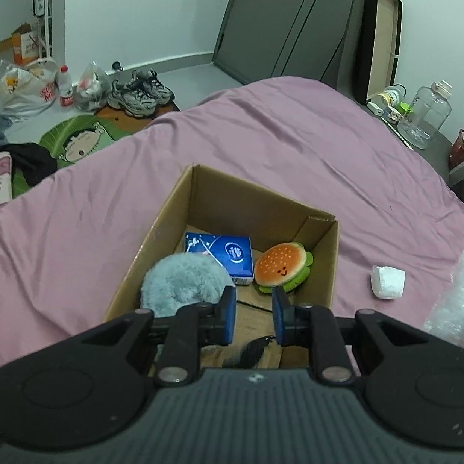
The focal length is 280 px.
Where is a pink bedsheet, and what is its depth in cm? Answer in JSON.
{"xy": [41, 267], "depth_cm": 23.1}
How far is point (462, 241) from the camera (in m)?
0.464
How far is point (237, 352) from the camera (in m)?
0.248
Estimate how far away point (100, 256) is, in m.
0.267
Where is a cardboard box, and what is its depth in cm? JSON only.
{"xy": [213, 201], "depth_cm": 28.3}
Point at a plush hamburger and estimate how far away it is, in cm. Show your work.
Pixel: (284, 266)
Edge pixels: (258, 285), (305, 250)
Apparent size = sqrt((305 - 258)**2 + (285 - 250)**2) = 59 px
True size ~ 5.9 cm
Depth = focal length * true size / apparent size = 280 * 5.9 / 59 = 28.0 cm
